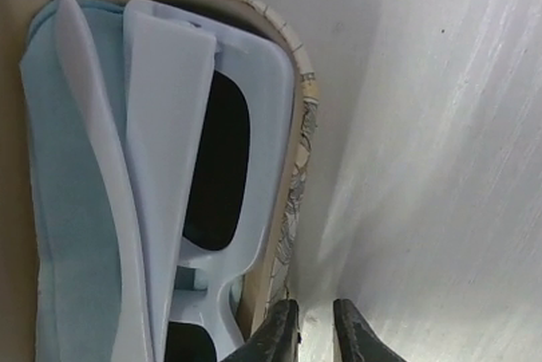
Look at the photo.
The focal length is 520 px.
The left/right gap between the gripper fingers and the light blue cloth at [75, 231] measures 5 cm left.
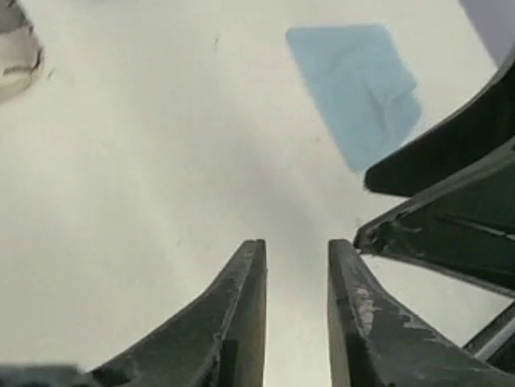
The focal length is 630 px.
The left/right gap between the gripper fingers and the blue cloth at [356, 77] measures 5 cm right.
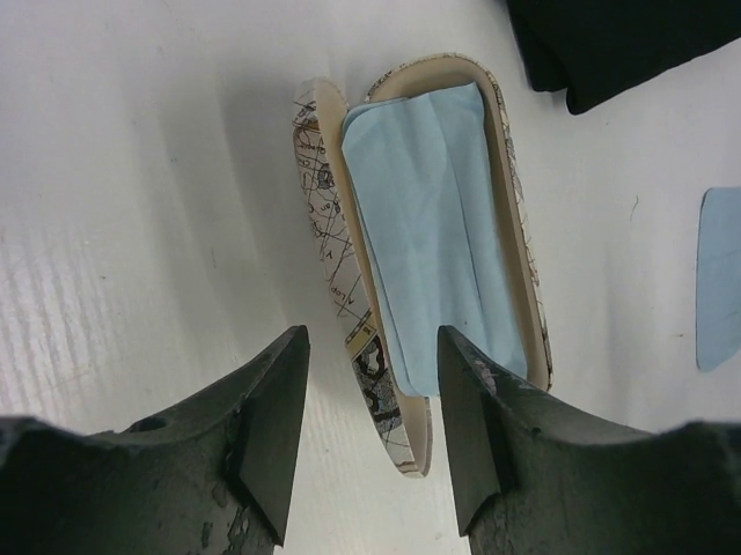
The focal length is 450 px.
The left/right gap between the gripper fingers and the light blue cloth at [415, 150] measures 2 cm right.
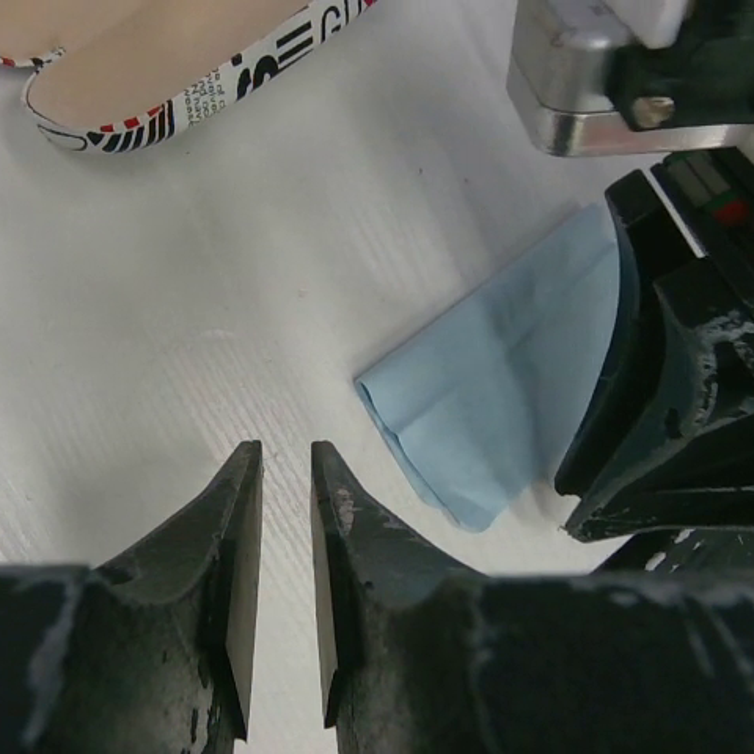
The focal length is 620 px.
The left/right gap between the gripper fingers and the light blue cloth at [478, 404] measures 7 cm right.
